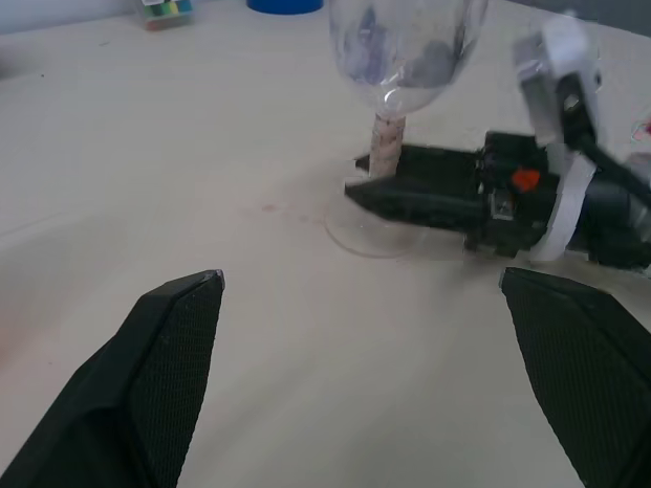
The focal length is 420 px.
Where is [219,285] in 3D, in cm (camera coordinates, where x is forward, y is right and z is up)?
(10.1, -2.6, -1.0)

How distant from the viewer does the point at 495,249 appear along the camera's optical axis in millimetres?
232

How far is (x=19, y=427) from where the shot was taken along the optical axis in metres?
0.17

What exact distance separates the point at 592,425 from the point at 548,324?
2.0cm

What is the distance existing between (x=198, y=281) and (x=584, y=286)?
0.08 meters

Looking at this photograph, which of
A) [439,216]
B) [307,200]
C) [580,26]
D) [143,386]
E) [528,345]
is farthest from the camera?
[307,200]

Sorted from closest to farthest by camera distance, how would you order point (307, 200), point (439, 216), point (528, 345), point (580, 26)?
point (528, 345) → point (580, 26) → point (439, 216) → point (307, 200)

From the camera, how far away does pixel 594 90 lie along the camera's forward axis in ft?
0.55

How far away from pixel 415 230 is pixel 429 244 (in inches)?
0.57

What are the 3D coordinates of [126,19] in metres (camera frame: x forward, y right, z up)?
(0.553, -0.266, 0.302)

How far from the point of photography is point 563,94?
16.7cm

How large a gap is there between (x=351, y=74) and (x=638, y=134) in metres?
0.33

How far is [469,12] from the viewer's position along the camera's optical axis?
0.544ft

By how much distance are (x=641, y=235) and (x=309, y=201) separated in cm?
19.0

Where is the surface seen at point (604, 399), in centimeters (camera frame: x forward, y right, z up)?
(6.6, 4.5, -2.5)

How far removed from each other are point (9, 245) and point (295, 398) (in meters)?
0.20

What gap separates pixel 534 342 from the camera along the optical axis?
0.09 metres

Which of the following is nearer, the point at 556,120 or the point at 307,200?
the point at 556,120

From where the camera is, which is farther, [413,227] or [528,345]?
[413,227]

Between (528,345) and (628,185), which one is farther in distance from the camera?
(628,185)

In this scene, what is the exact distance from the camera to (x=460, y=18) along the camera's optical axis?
166 millimetres

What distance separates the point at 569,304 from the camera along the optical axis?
0.08m

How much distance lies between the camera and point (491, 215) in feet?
0.68
